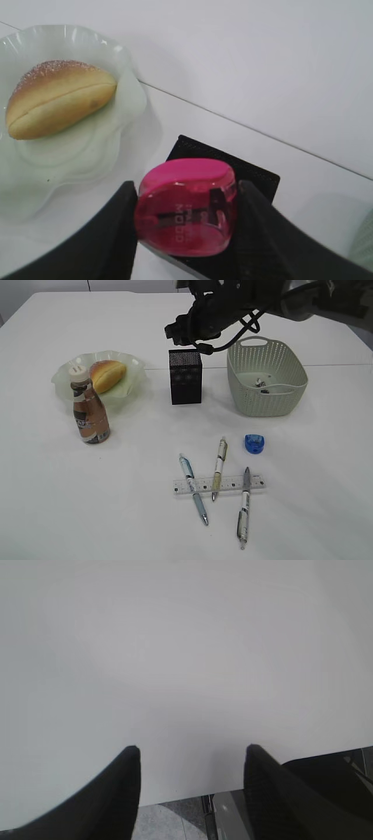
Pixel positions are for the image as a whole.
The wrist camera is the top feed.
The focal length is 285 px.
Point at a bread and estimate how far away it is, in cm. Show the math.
Pixel: (59, 96)
Edge pixels: (38, 65), (72, 125)
Size in the image = √((72 - 38)² + (125 - 65)²) = 69 px
Real size ≈ 6.9 cm
Distance = focal length · real size / size in the image = 285 · 6.9 / 69 = 28.5 cm
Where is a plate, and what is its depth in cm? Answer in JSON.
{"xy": [119, 59], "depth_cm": 32.8}
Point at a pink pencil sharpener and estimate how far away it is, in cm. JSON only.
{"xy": [187, 209], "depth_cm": 10.7}
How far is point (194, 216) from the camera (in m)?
0.109
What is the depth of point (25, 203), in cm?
26.6
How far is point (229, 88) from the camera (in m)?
0.346
